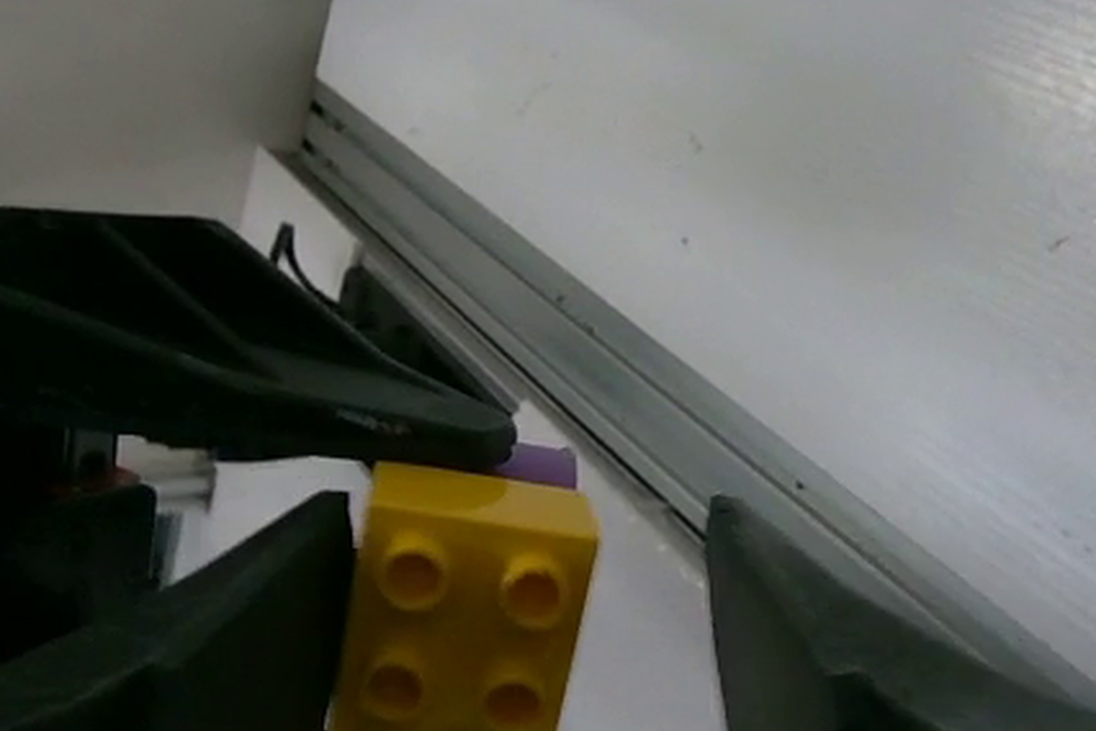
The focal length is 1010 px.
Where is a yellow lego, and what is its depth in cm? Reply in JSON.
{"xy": [459, 727], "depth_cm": 13.6}
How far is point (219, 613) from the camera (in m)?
0.096
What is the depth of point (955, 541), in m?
0.333
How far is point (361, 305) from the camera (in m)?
0.654
